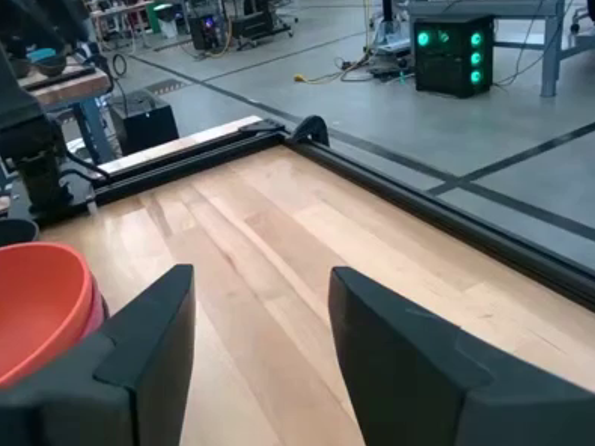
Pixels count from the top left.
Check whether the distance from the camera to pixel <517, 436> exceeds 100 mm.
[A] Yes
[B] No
[B]

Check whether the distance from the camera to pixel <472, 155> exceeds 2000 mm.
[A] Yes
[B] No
[A]

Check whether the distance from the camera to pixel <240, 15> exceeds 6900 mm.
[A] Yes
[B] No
[B]

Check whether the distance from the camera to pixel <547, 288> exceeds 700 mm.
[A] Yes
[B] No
[B]

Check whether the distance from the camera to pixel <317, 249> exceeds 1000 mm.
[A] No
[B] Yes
[A]

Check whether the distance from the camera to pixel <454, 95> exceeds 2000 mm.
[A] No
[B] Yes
[B]

